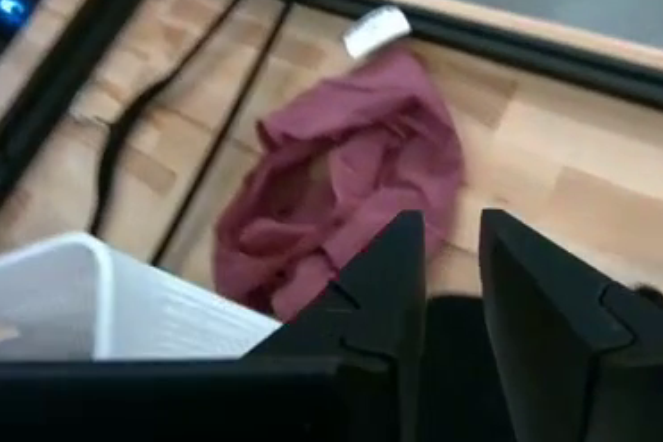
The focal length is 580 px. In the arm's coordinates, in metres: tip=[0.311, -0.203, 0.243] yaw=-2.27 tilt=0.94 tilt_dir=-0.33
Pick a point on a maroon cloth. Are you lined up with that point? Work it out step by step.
Maroon cloth: pixel (361, 161)
Going straight down, the gripper lands at: (640, 380)
Gap right in the picture ~ -0.153 m
Gap up in the picture ~ 0.145 m
Picture right, in the arm's axes = (cos(yaw), sin(yaw)) = (cos(-2.27), sin(-2.27)) = (-0.644, -0.765)
Picture up, in the arm's axes = (-sin(yaw), cos(yaw)) = (0.765, -0.644)
Move = gap right * picture right + gap up * picture up = -0.153 * (-0.644, -0.765) + 0.145 * (0.765, -0.644) = (0.209, 0.024) m
Target = tip + move = (0.311, -0.203) + (0.209, 0.024) = (0.520, -0.179) m
Distance to move = sqrt(0.209**2 + 0.024**2) = 0.210 m
Lined up (within 0.02 m)? 0.210 >= 0.02, so no
